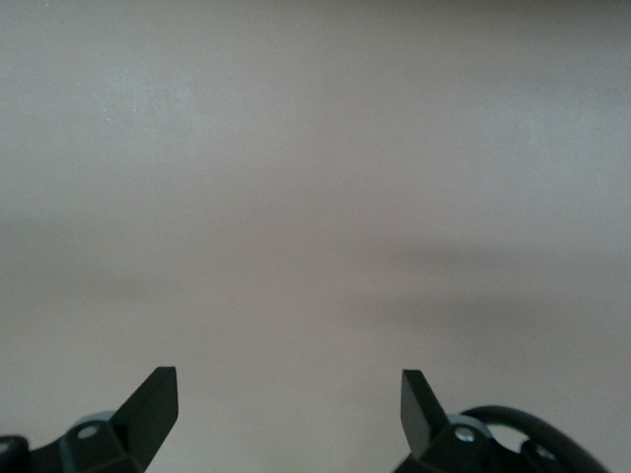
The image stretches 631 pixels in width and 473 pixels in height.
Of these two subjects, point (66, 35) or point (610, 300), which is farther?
point (610, 300)

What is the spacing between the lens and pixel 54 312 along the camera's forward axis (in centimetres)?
57.5

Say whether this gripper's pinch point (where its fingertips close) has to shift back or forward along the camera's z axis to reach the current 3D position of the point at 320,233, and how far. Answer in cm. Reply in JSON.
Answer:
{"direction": "forward", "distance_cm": 38.5}

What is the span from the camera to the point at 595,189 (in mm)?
532

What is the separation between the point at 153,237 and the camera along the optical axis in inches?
21.72

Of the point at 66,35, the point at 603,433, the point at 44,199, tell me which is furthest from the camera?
the point at 603,433

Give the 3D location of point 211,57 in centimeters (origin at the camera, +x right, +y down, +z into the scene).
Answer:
(-14.1, -23.9, 50.3)

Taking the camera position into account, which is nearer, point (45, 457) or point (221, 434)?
point (45, 457)

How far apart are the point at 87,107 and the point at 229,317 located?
354 millimetres

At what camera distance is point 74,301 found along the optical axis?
0.57 meters

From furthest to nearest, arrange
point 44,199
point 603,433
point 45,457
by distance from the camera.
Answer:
point 603,433 > point 44,199 > point 45,457

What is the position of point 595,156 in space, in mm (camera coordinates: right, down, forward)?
(384, -114, 523)

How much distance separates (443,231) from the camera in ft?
1.79

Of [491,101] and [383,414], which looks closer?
[491,101]

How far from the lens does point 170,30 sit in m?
0.50

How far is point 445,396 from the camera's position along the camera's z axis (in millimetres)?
594

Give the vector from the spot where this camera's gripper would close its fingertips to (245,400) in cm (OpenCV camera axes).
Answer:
(-10.4, 19.7, 43.5)

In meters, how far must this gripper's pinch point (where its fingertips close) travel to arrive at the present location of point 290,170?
0.40

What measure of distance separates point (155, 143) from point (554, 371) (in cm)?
68.3

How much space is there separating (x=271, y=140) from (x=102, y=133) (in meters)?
0.23

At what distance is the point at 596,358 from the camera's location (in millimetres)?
578

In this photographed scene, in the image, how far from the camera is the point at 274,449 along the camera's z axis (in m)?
0.62

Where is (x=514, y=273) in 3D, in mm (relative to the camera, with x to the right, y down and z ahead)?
(288, 52, 556)

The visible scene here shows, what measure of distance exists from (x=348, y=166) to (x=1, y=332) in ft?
1.92

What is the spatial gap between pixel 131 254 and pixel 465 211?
0.49 meters

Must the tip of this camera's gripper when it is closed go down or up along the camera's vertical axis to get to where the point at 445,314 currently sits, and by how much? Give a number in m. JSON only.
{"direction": "down", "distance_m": 0.055}

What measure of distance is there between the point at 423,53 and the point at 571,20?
0.634 ft
